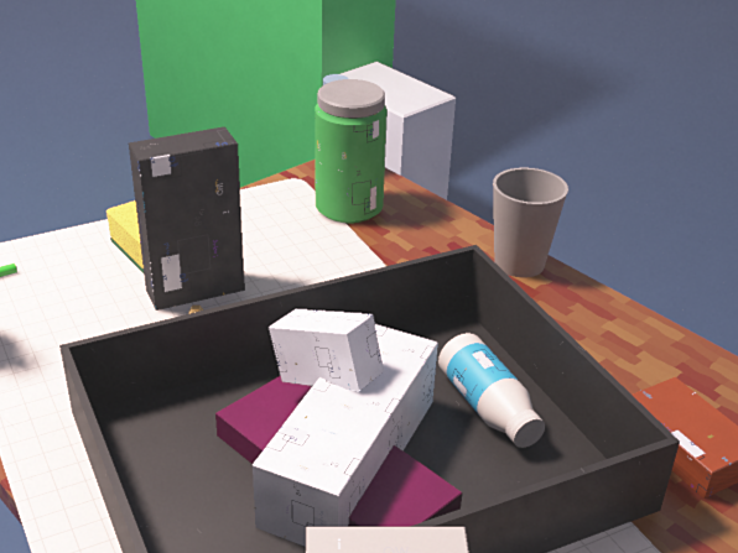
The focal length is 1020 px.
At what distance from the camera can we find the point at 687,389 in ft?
2.922

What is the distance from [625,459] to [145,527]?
0.365 m

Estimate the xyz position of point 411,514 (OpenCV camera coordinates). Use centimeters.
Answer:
(3.2, 17.7, 75.8)

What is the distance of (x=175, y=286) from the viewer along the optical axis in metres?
1.005

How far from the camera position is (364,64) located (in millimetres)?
2230

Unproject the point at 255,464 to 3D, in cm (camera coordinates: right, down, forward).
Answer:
(-8.3, 13.7, 73.9)

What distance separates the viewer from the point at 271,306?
911 millimetres

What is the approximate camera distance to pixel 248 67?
2.349 metres

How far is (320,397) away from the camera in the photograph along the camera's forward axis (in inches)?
31.59

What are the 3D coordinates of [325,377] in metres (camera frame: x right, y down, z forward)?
(-0.035, 0.082, 0.820)

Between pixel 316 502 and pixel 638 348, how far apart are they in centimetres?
40.2

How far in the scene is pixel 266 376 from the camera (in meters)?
0.928

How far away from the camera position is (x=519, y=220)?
1035 millimetres

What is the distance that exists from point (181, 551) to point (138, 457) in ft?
0.363

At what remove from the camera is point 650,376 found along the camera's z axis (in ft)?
3.120

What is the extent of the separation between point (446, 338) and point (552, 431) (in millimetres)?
153
